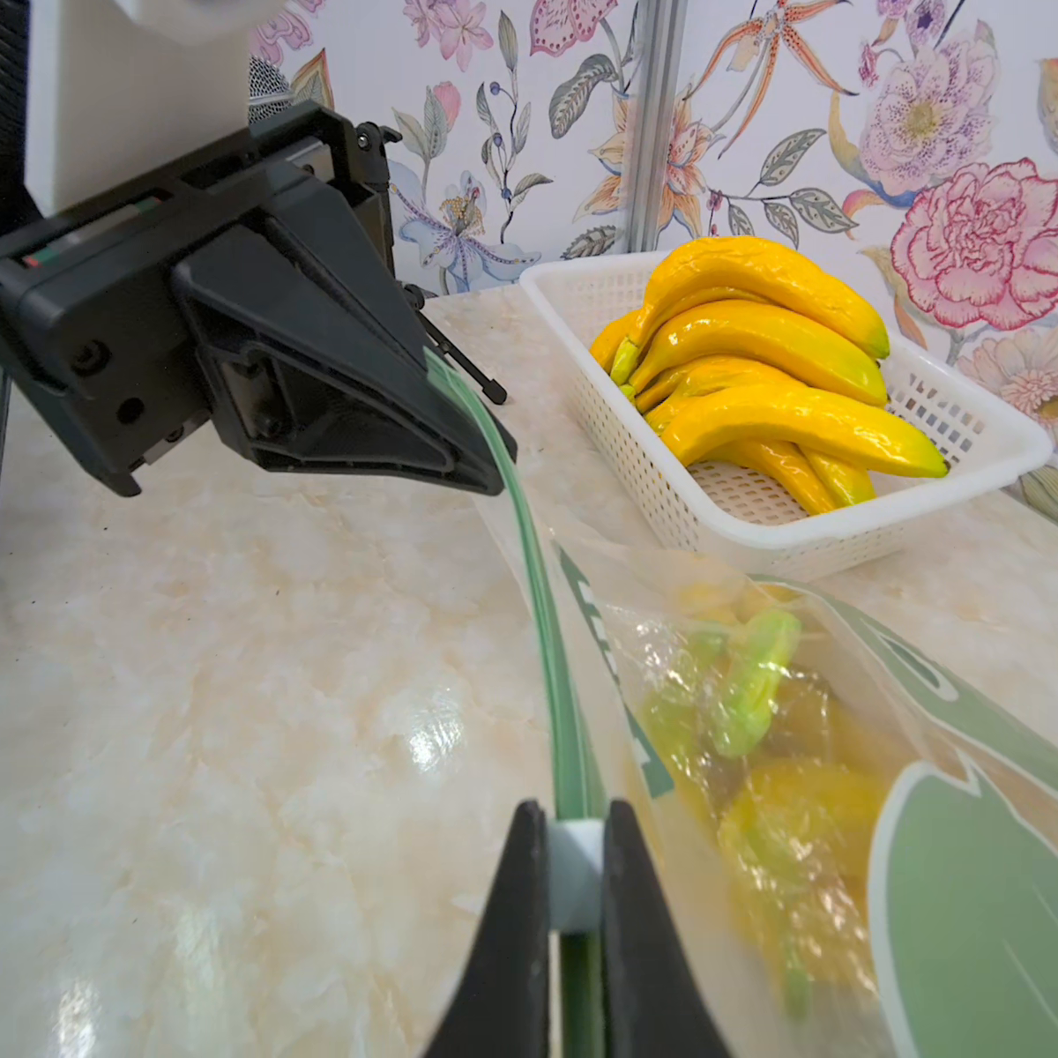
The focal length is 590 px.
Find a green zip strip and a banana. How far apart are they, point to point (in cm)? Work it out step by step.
Green zip strip: pixel (577, 787), depth ~ 8.6 cm
Banana: pixel (817, 420), depth ~ 37.5 cm
Offset across the image ~ 17.1 cm
Depth offset = 37.5 - 8.6 = 28.9 cm
Total distance = sqrt(offset across the image**2 + depth offset**2) = sqrt(17.1**2 + 28.9**2) = 33.6 cm
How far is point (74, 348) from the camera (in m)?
0.118
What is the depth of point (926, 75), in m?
0.504
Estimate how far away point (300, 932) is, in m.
0.253
